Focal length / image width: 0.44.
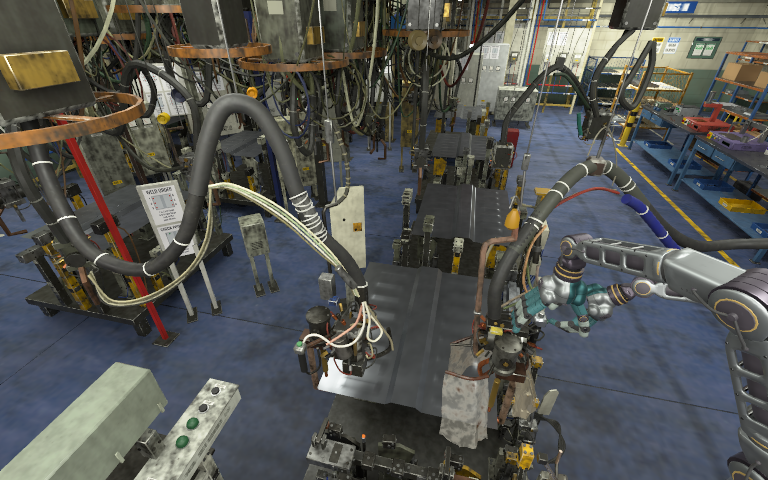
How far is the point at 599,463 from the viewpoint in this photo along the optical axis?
2201mm

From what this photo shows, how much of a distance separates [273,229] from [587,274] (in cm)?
378.7

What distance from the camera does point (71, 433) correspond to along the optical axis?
1.04 m

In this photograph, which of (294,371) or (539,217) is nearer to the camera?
(539,217)

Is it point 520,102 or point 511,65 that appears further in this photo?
point 511,65

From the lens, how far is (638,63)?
2.88 m

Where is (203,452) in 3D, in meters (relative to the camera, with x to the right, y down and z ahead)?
(-0.697, 0.821, 1.352)

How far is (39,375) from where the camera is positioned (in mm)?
2724

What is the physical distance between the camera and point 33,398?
2560 millimetres

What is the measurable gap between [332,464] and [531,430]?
41.72 inches

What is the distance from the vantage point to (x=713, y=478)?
2131 millimetres

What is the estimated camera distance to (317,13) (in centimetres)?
236.0

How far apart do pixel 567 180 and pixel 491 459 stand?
5.186 feet

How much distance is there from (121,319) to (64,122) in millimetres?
1637

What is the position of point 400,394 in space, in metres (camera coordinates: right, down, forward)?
(0.082, 0.769, 1.743)

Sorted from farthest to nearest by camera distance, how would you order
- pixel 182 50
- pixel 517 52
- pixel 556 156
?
pixel 517 52, pixel 556 156, pixel 182 50

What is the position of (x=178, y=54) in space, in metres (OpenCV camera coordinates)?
(-1.047, -0.945, 1.782)

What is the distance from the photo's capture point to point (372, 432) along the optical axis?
211.0cm

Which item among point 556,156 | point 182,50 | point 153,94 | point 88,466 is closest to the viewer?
point 88,466

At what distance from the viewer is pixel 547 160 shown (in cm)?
684.1

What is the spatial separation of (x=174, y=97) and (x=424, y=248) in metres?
2.10

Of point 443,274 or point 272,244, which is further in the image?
point 272,244

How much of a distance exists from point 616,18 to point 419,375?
11.739 feet
